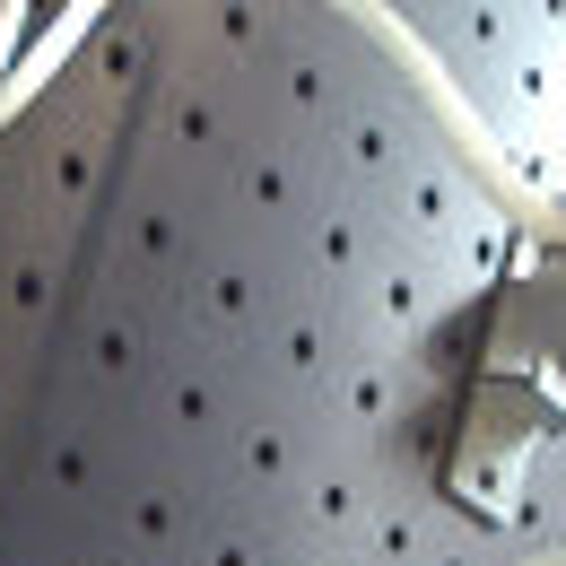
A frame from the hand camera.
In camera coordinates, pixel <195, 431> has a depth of 23.8 centimeters.
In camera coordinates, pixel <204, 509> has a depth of 23.9 centimeters.
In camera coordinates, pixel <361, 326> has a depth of 26.3 centimeters.
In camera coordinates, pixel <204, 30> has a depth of 23.8 centimeters.
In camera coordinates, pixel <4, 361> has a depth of 21.3 centimeters.
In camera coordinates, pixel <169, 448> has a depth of 23.5 centimeters.
